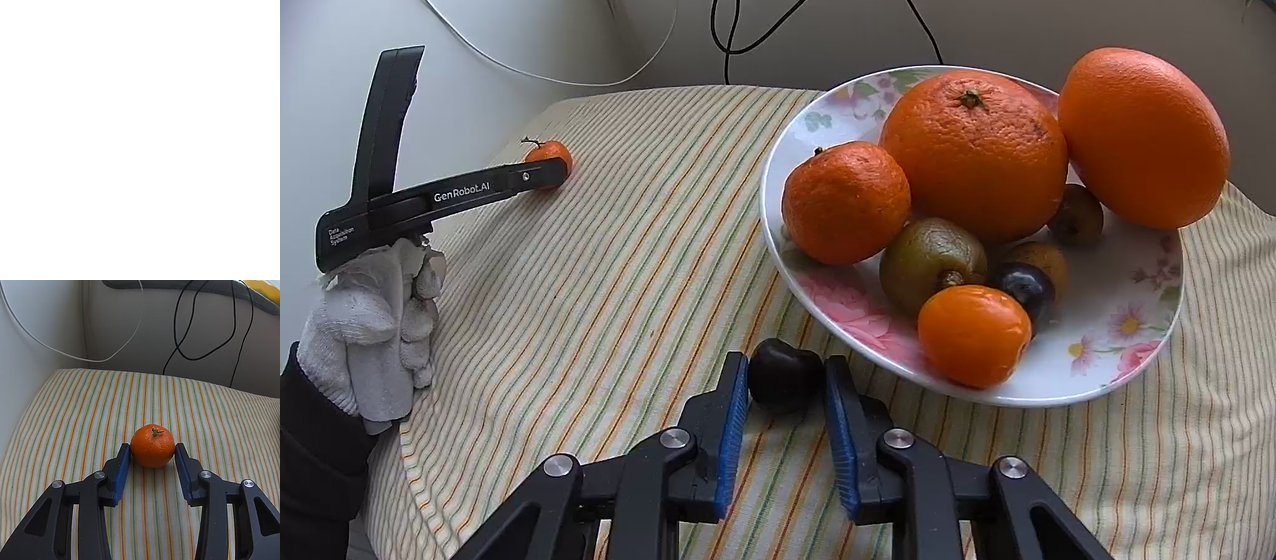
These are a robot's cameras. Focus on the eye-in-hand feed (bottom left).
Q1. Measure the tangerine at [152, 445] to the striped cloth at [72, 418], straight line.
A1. 9.5 cm

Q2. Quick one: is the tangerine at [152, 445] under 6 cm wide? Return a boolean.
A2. true

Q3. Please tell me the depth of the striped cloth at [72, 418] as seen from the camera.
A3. Looks like 14.0 cm.

